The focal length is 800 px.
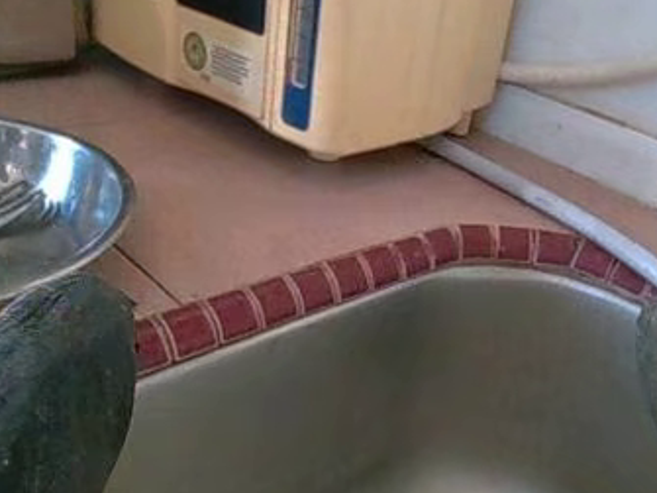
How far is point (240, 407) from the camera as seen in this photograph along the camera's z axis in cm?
30.2

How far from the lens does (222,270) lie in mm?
310

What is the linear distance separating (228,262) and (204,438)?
7.0cm

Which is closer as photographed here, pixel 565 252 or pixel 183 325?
pixel 183 325

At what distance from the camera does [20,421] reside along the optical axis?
6.9 centimetres

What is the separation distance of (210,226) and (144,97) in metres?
0.17

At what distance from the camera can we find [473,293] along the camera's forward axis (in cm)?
36.3

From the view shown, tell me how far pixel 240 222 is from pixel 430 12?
0.14 meters

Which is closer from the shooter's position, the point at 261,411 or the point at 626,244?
the point at 261,411

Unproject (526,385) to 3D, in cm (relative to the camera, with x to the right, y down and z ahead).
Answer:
(9.6, 6.7, 37.5)

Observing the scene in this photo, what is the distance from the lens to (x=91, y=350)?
0.08 meters

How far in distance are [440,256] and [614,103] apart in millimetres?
149

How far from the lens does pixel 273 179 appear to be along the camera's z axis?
15.33 inches

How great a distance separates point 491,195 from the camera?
1.333ft

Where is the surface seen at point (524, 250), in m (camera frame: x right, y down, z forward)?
(0.093, 0.002, 0.370)

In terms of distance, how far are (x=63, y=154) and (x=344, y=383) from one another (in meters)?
0.15

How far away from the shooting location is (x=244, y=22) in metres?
0.38

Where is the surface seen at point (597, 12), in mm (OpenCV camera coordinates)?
(144, -126, 422)

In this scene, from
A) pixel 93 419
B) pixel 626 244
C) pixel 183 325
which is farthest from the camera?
pixel 626 244

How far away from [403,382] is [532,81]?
0.20 metres

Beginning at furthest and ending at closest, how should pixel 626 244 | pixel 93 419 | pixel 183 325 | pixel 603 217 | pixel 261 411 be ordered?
pixel 603 217 > pixel 626 244 > pixel 261 411 > pixel 183 325 > pixel 93 419

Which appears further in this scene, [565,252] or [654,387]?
[565,252]

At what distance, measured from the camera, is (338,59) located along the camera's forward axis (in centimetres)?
35.2
